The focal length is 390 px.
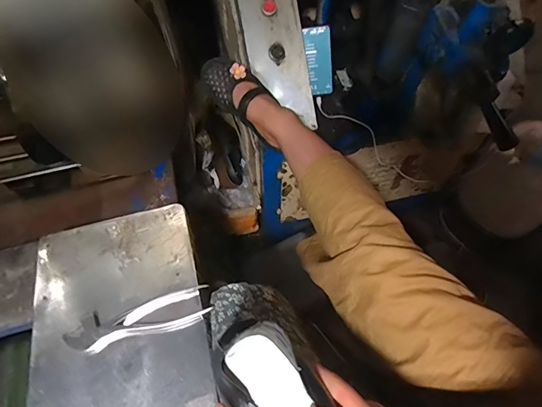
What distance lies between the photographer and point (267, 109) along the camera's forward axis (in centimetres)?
72.8

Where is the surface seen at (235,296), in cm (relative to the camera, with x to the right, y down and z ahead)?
(-4.8, 12.6, 52.4)

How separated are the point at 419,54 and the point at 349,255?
0.504 m

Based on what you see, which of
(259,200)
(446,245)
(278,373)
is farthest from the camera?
(446,245)

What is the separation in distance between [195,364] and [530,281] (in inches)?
52.64

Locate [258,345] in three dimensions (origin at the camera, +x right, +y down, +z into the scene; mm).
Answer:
(-12, 131, 356)

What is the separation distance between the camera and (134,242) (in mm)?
577

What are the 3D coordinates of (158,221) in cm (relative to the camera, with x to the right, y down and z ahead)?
(-17.5, 2.8, 59.6)

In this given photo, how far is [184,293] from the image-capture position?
532mm

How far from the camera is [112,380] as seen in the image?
0.485 metres

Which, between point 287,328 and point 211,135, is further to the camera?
point 211,135

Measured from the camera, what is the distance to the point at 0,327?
522mm

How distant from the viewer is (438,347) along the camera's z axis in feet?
1.416

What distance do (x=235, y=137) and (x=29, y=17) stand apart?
2.232ft

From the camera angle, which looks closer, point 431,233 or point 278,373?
point 278,373

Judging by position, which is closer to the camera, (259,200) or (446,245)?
(259,200)

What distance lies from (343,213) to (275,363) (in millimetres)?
272

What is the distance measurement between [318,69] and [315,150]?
322 mm

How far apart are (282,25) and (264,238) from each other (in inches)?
29.64

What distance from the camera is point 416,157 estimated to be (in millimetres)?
1063

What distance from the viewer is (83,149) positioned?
0.671 meters

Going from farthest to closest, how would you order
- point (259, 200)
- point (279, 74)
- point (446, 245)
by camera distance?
point (446, 245)
point (259, 200)
point (279, 74)

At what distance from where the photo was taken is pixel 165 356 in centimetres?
49.5
